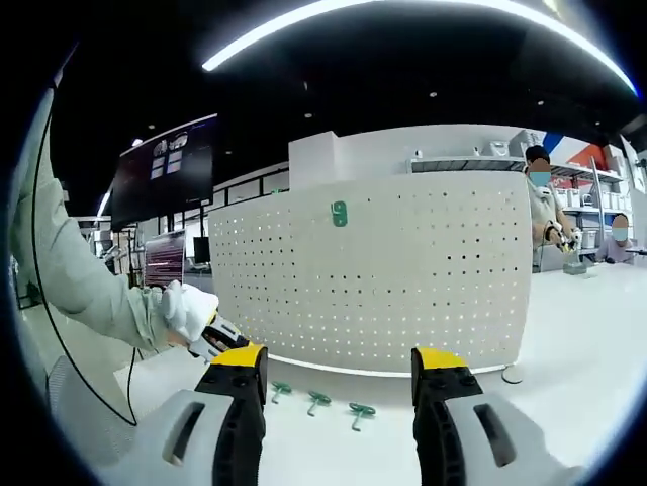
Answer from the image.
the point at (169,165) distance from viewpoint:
57.0 centimeters
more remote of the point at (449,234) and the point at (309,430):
The point at (449,234)
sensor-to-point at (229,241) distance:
46.6 centimeters
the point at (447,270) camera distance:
31.2 centimeters
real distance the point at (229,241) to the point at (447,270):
46.0 centimeters
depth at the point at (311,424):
24.1 centimeters
